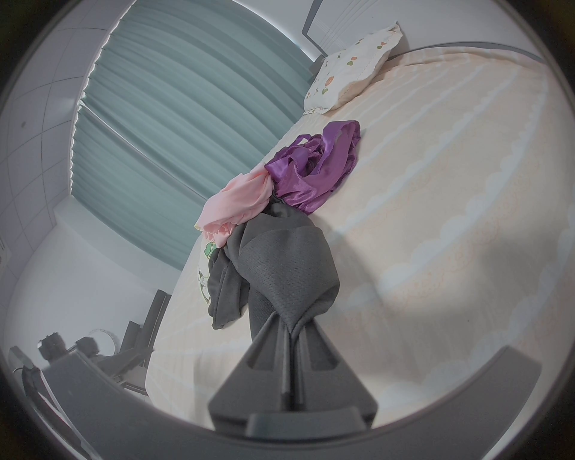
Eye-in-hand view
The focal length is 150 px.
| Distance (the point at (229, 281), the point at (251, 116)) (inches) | 57.7 |
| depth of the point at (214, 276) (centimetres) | 25.2 |
